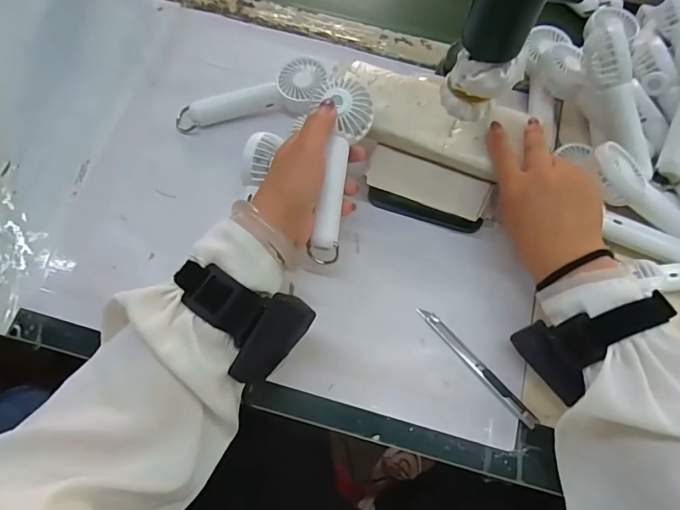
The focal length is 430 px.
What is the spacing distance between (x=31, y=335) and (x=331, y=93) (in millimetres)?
337

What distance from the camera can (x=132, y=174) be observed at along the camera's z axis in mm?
452

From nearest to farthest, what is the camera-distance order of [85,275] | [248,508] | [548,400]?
[548,400] < [85,275] < [248,508]

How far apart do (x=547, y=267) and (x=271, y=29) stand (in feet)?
1.351

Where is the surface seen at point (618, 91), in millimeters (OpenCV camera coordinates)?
(261, -154, 398)

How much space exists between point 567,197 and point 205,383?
0.986 feet

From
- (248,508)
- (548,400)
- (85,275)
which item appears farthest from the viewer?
(248,508)

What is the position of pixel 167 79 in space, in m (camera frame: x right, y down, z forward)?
(-0.191, -0.195, 0.489)

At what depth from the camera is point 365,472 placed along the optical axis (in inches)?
33.03

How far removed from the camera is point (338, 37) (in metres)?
0.518

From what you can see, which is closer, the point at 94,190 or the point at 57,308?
the point at 57,308

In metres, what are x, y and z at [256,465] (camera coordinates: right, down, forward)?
(-0.089, 0.225, 0.469)

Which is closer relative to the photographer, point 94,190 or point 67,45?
point 94,190

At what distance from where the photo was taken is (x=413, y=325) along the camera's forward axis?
401 mm

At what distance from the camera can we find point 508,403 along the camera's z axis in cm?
37.4

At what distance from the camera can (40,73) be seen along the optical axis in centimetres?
48.9

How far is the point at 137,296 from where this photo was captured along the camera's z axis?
0.973ft

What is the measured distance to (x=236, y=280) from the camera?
309mm

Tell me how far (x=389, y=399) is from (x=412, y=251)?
14.0 centimetres

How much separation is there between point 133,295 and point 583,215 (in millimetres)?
332

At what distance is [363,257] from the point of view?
0.423 metres

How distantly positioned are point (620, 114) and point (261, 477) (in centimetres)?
51.8

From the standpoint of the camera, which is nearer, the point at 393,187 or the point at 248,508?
the point at 393,187
